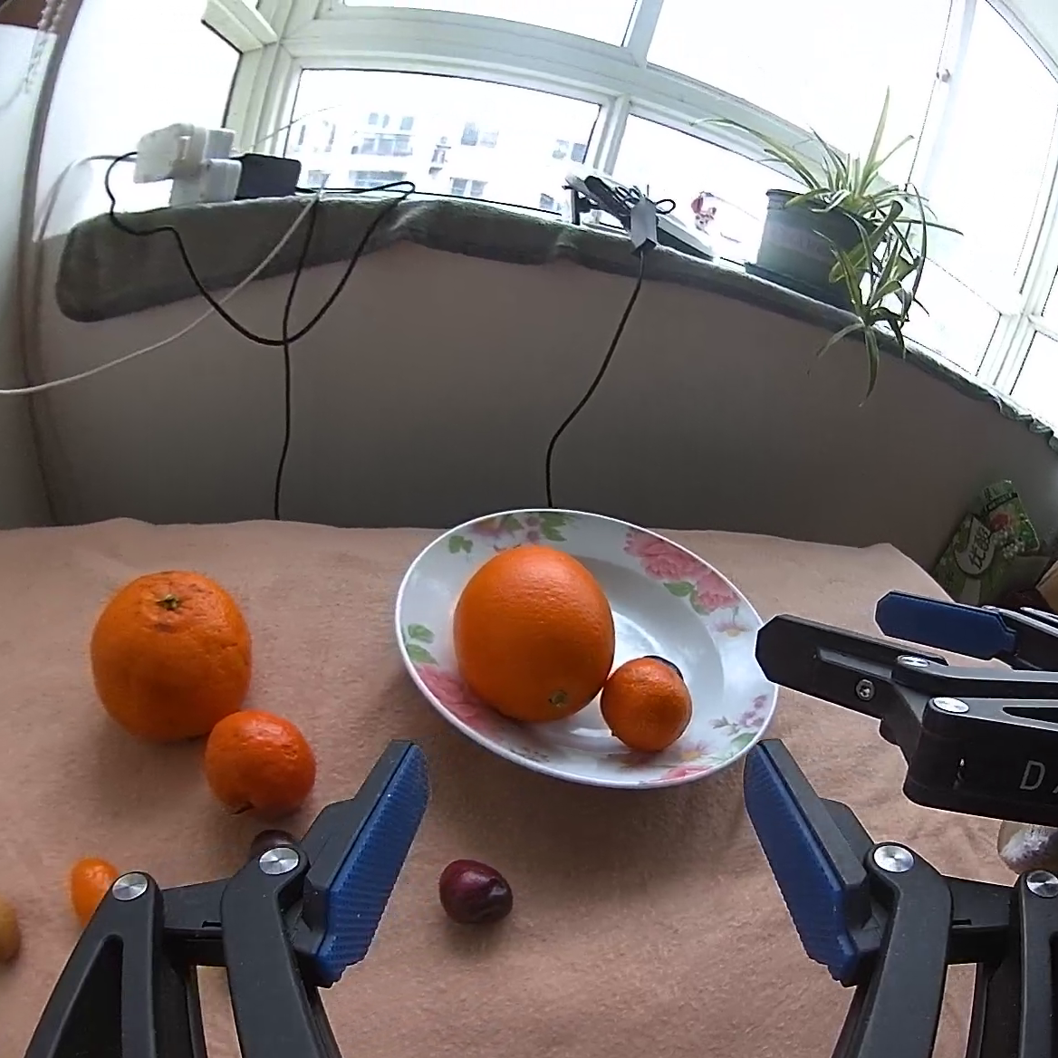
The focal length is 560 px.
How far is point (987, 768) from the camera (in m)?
0.075
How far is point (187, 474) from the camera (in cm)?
37.1
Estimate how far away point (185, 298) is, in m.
0.287
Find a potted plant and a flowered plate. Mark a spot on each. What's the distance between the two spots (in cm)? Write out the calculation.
Potted plant: at (851, 231), depth ~ 39.3 cm
Flowered plate: at (675, 607), depth ~ 29.7 cm
Gap across the image ~ 40.4 cm
Depth gap = 39.3 - 29.7 = 9.6 cm
Straight-line distance = sqrt(gap across the image**2 + depth gap**2) = sqrt(40.4**2 + 9.6**2) = 41.5 cm
